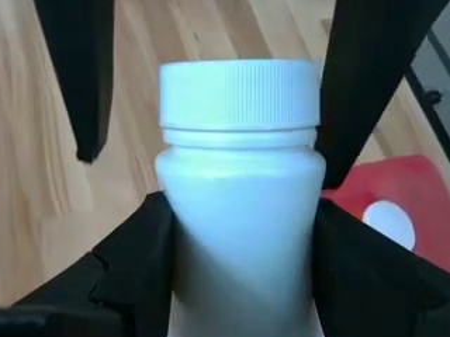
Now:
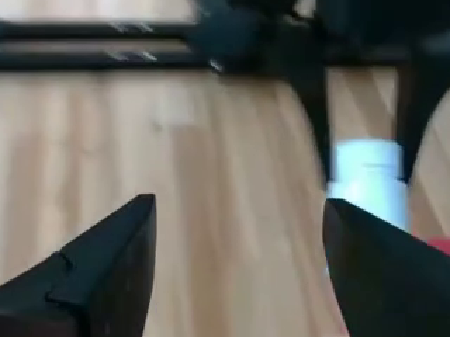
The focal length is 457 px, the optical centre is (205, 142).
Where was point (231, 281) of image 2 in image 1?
[55, 251]
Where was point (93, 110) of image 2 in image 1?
out of view
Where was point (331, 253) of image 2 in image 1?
on the gripper
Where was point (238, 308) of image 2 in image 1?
hidden
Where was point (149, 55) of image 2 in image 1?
out of view
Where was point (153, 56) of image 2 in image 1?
out of view
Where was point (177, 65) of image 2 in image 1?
out of view
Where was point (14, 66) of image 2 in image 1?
out of view
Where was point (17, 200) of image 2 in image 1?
out of view
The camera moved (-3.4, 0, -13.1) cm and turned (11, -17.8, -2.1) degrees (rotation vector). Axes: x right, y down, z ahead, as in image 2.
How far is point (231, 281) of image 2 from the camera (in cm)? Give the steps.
Match in image 1: (55, 251)
Lens distortion: small
Corrected for the turn = (55, 251) rotated by (-11, 17.8, 2.1) degrees = (192, 338)
Disparity in y = 338 - 281 = 57 px
Pixels from centre = 338 - 142 = 196 px
Depth = (focal length × move down - pixels from centre × move ahead) / disparity = (457 × 0 - 196 × (-13.1)) / 57 = (0 - (-2567.6)) / 57 = 2567.6 / 57 = 45.0 cm
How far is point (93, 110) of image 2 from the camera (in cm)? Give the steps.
Match in image 1: out of view, so can't triangulate
Depth ≈ 54.9 cm
